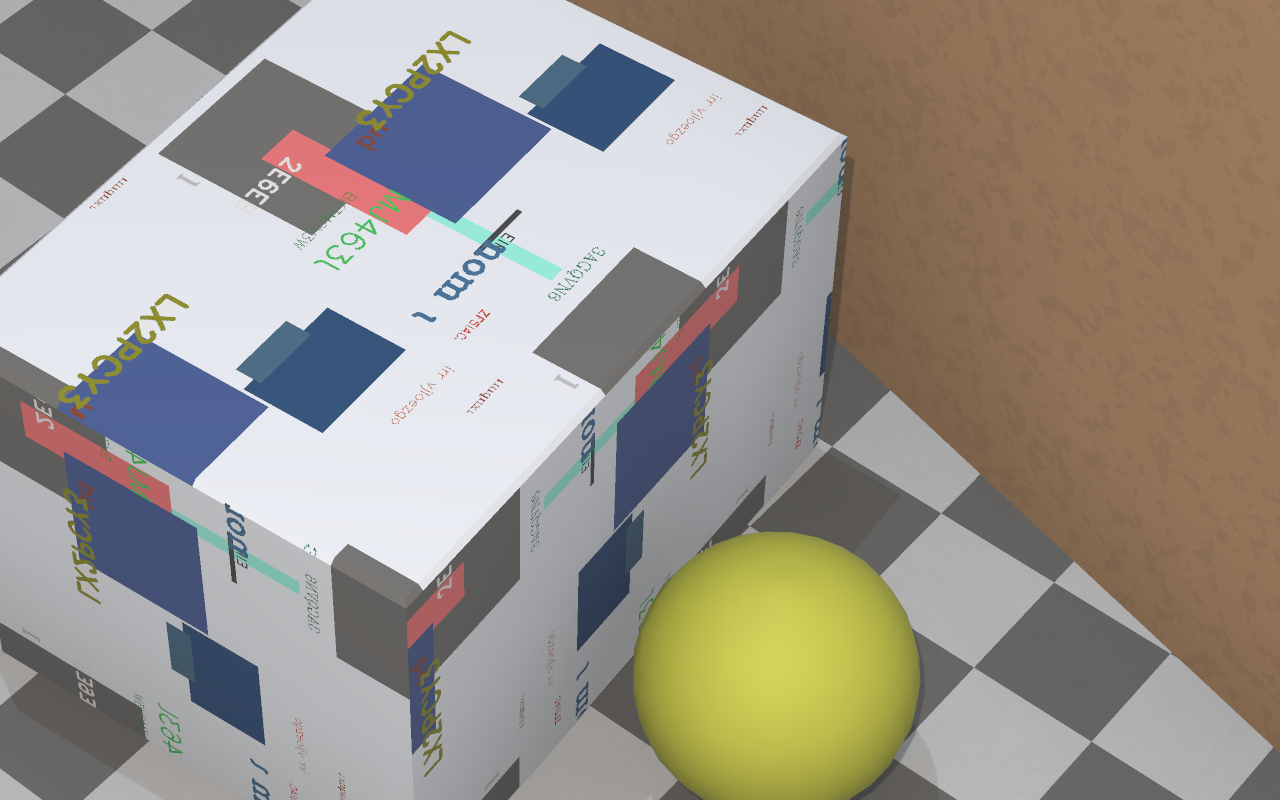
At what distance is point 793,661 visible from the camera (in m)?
0.467

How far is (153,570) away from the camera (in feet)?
1.532

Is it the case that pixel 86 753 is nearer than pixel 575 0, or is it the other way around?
pixel 86 753

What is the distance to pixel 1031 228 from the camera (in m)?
0.495

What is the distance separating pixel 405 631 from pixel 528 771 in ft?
0.214

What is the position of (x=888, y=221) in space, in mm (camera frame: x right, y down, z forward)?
(37, -27, 526)

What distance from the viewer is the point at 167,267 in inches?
18.51

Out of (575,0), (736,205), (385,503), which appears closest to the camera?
(385,503)

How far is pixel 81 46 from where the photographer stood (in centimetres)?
59.6

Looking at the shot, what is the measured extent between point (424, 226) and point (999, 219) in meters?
0.084

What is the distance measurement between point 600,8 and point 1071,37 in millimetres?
123

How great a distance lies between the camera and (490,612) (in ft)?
1.503

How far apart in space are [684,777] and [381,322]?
0.075 metres

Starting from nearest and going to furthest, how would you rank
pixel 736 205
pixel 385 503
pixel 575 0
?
pixel 385 503 → pixel 736 205 → pixel 575 0

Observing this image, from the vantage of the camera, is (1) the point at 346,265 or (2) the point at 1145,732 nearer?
(1) the point at 346,265

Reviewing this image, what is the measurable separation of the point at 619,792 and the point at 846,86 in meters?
0.109

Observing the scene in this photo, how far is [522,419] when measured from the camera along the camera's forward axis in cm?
45.4

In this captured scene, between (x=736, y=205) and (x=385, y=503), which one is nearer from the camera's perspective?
(x=385, y=503)

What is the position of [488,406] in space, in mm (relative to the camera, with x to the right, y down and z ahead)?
(-20, 1, 455)

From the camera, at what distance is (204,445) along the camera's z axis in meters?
0.450

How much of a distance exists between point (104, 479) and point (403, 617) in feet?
0.162

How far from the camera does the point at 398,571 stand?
0.437 m

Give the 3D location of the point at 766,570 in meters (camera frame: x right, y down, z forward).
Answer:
(0.017, 0.023, 0.474)
